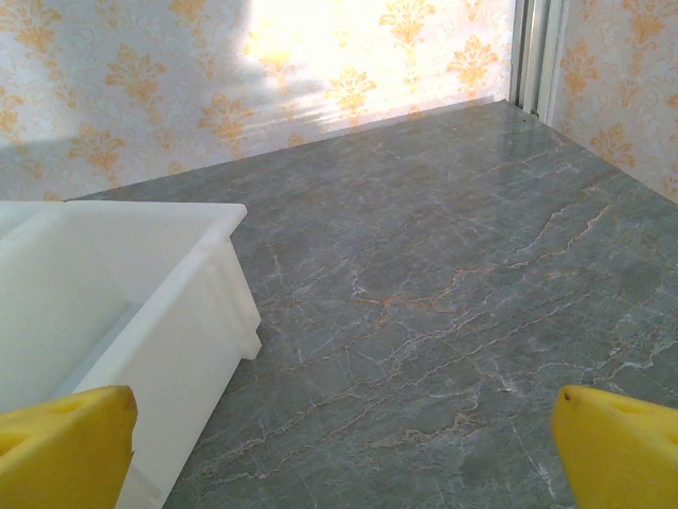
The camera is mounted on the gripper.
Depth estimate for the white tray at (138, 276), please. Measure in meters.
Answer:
0.250 m
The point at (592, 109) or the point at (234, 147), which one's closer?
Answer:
the point at (592, 109)
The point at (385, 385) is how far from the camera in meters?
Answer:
0.203 m
